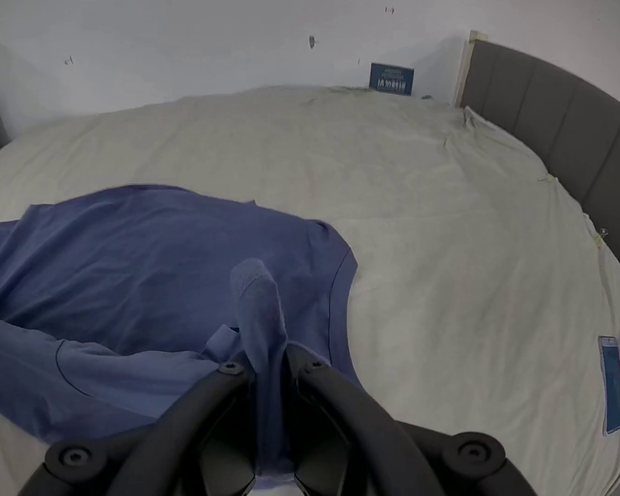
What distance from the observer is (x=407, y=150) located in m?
0.480

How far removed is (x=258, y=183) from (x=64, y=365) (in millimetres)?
332

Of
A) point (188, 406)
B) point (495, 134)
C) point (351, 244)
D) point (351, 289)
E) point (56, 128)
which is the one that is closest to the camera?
point (188, 406)

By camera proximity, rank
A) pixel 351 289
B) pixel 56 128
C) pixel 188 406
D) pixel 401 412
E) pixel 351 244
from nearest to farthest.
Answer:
pixel 188 406 → pixel 401 412 → pixel 351 289 → pixel 351 244 → pixel 56 128

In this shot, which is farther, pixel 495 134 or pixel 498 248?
pixel 495 134

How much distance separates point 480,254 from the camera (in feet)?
0.999

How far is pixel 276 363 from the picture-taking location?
99 millimetres

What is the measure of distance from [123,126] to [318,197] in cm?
63.5

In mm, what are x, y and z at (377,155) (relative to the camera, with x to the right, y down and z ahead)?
(128, -168, 456)

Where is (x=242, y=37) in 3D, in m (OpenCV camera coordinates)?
(-0.205, -0.715, 0.679)

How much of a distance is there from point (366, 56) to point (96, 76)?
41.59 inches

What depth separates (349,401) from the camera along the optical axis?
0.069m

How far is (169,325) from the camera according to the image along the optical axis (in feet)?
0.681

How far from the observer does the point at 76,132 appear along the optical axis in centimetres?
56.3

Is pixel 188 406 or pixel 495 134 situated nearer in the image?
pixel 188 406

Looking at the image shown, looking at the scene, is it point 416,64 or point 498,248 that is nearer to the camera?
point 498,248

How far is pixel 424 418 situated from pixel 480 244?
23.9 centimetres

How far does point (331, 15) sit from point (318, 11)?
0.046m

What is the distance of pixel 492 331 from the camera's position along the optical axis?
23.6 cm

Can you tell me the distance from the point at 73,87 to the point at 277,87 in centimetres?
88.5

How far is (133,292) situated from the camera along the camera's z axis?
22.2 centimetres

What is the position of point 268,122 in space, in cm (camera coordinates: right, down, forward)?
(-8.7, -28.4, 54.3)

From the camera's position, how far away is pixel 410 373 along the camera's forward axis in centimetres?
21.0
